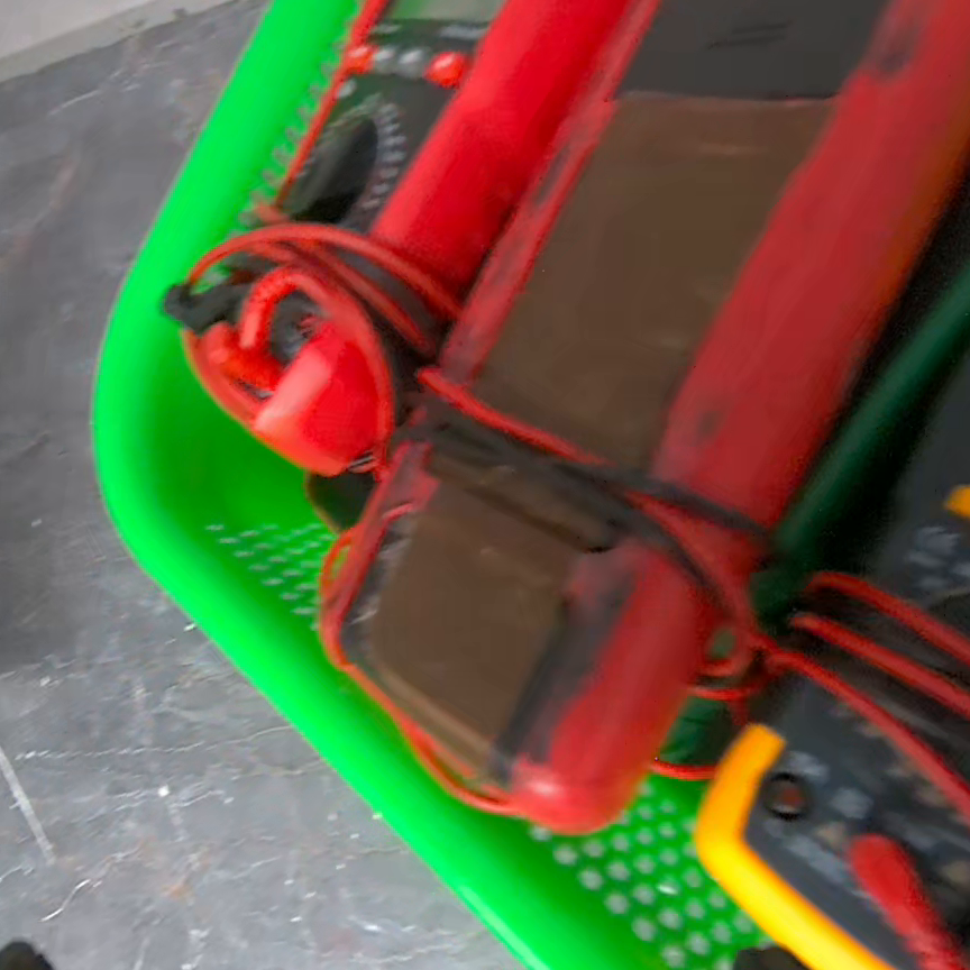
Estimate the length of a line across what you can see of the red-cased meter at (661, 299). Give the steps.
Real size ≈ 8.4 cm
Endpoints: (513, 220), (846, 398)
Apparent size = sqrt((846 - 513)^2 + (398 - 220)^2) = 378 px
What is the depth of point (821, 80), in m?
0.144
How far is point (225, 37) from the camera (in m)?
0.380
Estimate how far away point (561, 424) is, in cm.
15.9
